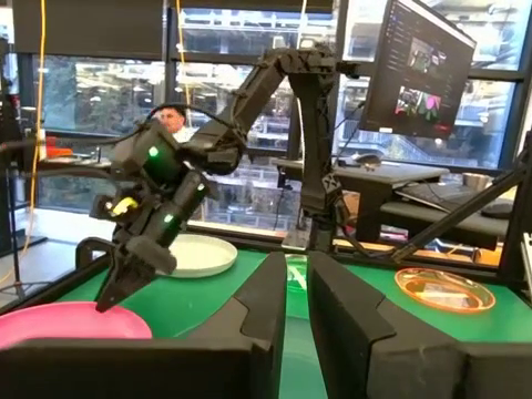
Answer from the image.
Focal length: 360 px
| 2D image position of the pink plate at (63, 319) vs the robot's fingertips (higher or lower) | lower |
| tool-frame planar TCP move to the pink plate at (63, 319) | 24 cm left; 22 cm down |
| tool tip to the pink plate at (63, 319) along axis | 25 cm |
